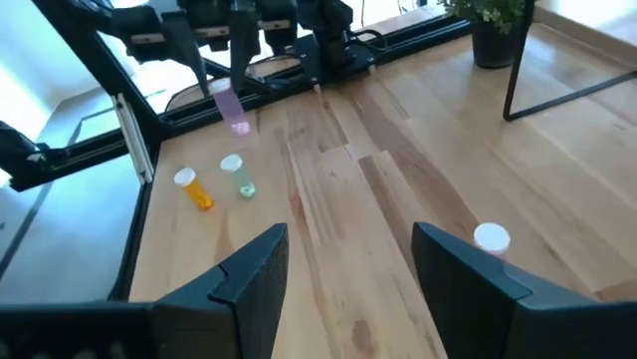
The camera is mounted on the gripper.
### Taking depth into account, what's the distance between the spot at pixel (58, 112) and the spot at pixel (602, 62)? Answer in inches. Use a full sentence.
Measured point to point, the spot at pixel (58, 112) and the spot at pixel (602, 62) are 154.2 in apart.

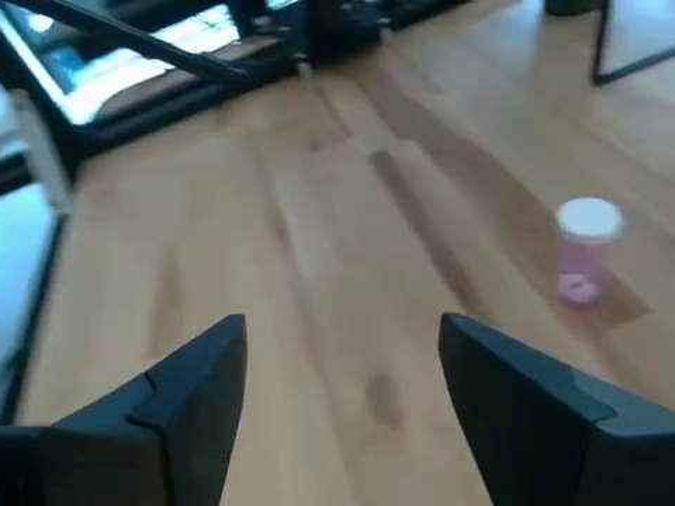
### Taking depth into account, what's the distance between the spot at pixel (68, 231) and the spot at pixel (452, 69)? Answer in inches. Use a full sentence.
Measured point to point, the spot at pixel (68, 231) and the spot at pixel (452, 69) are 17.2 in apart.

